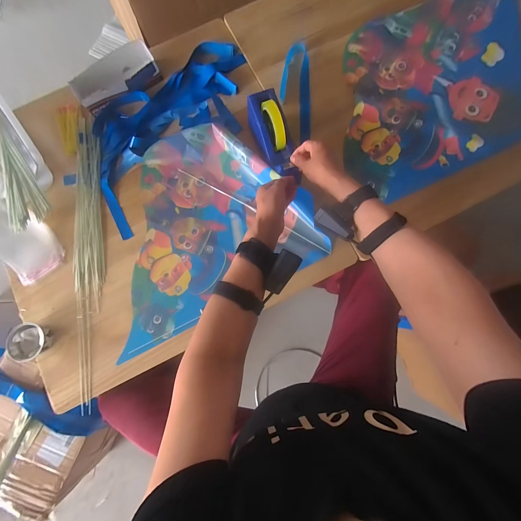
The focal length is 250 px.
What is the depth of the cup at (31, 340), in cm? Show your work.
Edge pixels: (5, 343), (52, 343)
Physical span ≈ 10.6 cm
Apparent span = 52 - 5 = 47 px
Distance from the camera = focal length · physical span / apparent span = 250 · 10.6 / 47 = 56.4 cm
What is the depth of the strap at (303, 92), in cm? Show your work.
Edge pixels: (297, 42), (300, 143)
Physical span ≈ 26.7 cm
Apparent span = √((300 - 297)² + (143 - 42)²) = 101 px
Distance from the camera = focal length · physical span / apparent span = 250 · 26.7 / 101 = 66.1 cm
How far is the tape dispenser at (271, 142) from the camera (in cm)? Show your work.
Edge pixels: (266, 89), (298, 184)
Physical span ≈ 22.1 cm
Apparent span = √((298 - 266)² + (184 - 89)²) = 100 px
Distance from the camera = focal length · physical span / apparent span = 250 · 22.1 / 100 = 55.2 cm
